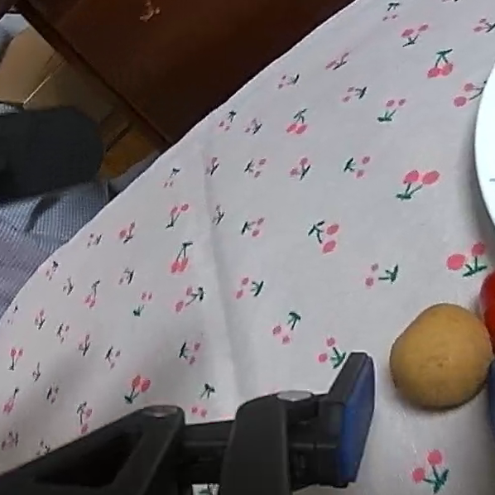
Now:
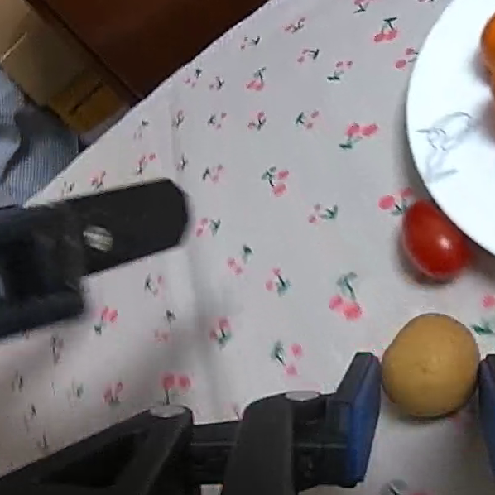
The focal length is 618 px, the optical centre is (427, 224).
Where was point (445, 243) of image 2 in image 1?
out of view
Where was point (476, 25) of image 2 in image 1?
out of view
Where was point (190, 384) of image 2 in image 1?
hidden
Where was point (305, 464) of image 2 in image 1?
on the gripper
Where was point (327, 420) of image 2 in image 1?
on the gripper
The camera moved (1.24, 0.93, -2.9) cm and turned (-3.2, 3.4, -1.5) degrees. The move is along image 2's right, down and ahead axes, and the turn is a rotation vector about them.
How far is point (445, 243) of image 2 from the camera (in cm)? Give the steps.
In image 1: out of view, so can't triangulate
Depth by eye: about 19.1 cm
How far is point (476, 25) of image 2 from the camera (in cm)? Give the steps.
In image 1: out of view, so can't triangulate
Depth by eye: about 25.0 cm
